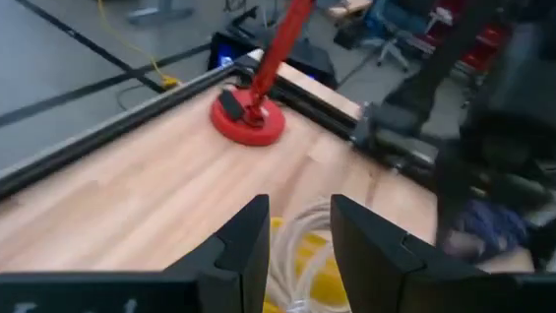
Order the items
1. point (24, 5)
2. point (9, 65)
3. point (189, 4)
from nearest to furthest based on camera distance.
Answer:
point (9, 65)
point (24, 5)
point (189, 4)

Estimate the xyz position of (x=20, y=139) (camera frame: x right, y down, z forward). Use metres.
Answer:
(-1.207, -0.080, 1.456)

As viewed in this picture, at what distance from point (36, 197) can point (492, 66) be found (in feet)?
1.630

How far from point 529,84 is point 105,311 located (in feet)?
0.896

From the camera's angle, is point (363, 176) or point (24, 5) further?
point (24, 5)

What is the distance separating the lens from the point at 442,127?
307.3cm

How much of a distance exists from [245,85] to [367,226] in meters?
0.676

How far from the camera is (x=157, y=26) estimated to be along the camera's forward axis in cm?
276.4

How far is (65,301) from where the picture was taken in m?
0.036

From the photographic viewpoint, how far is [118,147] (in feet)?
1.574

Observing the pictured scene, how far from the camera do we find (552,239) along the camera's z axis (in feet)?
2.022

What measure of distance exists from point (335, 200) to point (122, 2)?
3.410 metres

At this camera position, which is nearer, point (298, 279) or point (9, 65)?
point (298, 279)

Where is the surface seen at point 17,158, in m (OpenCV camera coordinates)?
(-1.153, 0.011, 1.376)

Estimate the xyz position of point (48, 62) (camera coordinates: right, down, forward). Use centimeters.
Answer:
(-141.4, -57.9, 192.2)

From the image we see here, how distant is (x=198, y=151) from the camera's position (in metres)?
0.532

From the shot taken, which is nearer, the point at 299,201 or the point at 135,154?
the point at 135,154

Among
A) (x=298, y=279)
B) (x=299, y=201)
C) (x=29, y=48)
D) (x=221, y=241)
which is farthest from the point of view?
(x=29, y=48)

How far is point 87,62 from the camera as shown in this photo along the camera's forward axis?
80.75 inches

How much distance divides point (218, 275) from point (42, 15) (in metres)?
2.992

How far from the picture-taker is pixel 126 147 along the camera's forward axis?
19.10 inches

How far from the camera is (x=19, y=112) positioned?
5.165 ft

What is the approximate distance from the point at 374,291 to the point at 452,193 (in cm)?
18.7
